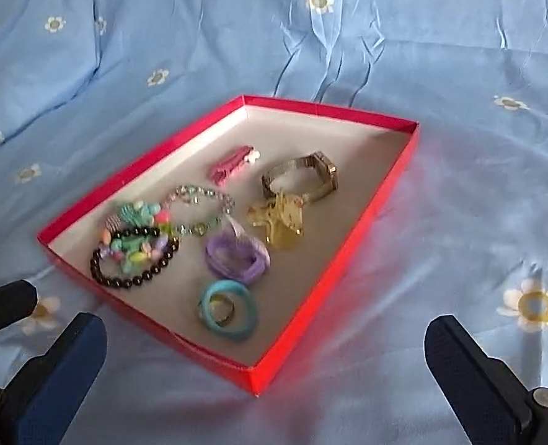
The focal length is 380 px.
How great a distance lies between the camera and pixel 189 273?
0.824ft

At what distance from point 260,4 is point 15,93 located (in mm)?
515

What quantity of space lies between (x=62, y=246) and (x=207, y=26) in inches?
20.12

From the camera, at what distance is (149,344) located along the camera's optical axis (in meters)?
0.20

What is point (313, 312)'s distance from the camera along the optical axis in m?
0.20

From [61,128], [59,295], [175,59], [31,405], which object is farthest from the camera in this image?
[175,59]

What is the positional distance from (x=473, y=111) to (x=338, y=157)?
0.588ft

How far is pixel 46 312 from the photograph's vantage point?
232mm

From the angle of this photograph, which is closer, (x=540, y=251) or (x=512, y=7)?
(x=540, y=251)

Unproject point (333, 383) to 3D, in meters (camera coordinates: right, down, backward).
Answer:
(0.029, 0.077, -0.168)

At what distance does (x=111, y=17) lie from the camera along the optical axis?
72.9cm

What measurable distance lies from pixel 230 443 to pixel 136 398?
0.06 metres

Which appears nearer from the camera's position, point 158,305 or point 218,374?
point 218,374

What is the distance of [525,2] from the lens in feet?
1.31

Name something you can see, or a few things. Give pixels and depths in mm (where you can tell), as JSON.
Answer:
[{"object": "purple band", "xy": [233, 255]}, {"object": "pink clip", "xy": [233, 165], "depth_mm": 342}, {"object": "teal ring", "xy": [228, 308]}, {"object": "red box", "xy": [386, 177]}, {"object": "wristwatch", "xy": [305, 174], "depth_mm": 331}, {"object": "blue flowered bedspread", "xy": [193, 28], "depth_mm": 635}]

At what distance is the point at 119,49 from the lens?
2.413ft

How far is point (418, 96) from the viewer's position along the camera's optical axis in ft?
1.38

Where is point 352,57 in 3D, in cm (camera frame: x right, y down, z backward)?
(11.8, -24.5, -52.3)
